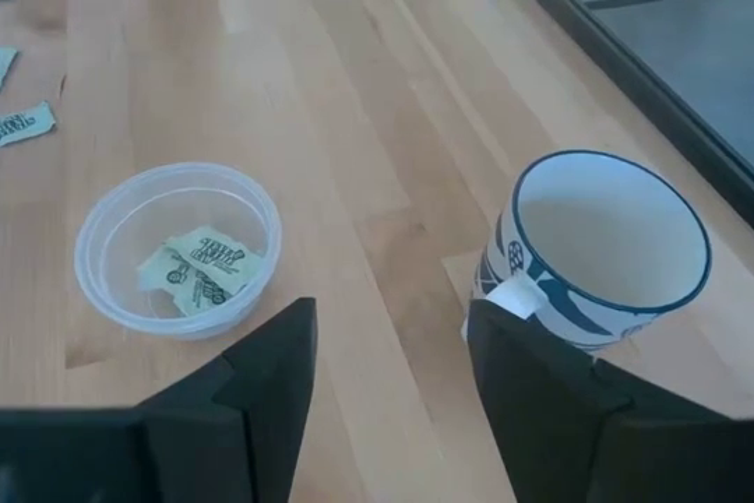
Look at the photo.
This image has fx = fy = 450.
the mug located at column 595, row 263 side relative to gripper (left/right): right
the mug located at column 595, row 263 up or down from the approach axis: down
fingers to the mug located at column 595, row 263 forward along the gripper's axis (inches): 4.9
